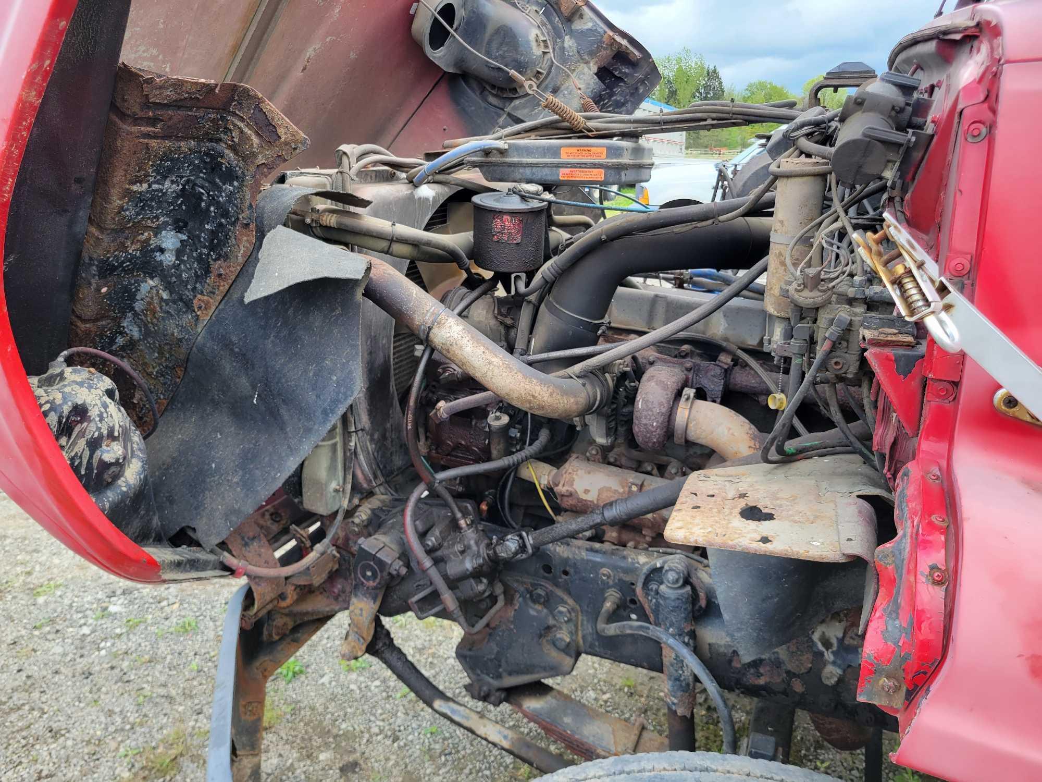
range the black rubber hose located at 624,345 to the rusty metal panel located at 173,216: 0.85 m
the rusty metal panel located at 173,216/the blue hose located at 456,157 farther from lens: the blue hose
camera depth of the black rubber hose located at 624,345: 1.94 m
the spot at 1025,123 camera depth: 1.33 m
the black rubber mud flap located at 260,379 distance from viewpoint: 1.86 m
